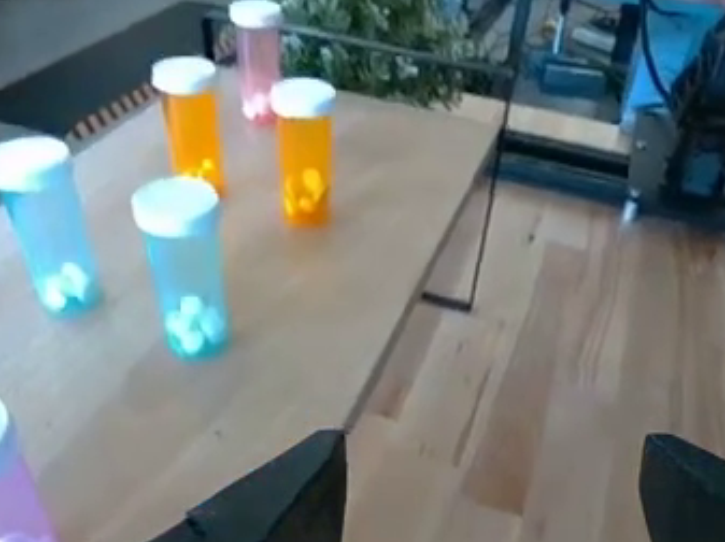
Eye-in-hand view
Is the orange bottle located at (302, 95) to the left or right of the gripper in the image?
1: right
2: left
2
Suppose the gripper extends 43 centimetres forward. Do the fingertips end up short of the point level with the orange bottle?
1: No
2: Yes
1
